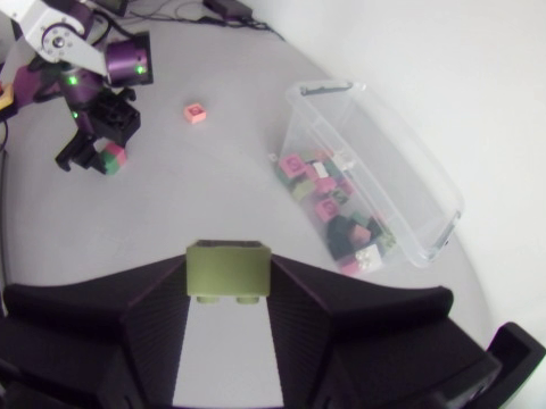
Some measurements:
<question>Need to know if the olive brick at x=228, y=273 is further from the camera than the spot at x=251, y=14. True or false?</question>
<answer>False</answer>
<question>For the spot at x=353, y=147 and the spot at x=172, y=249, whose distance to the camera is larger?</question>
<answer>spot at x=353, y=147</answer>
<question>whats closer to the camera the spot at x=141, y=255 or the spot at x=224, y=198</question>
<answer>spot at x=141, y=255</answer>
<question>Q: distance between the spot at x=172, y=249 and the olive brick at x=228, y=273, in cm? Number only.</question>
<answer>27.9</answer>
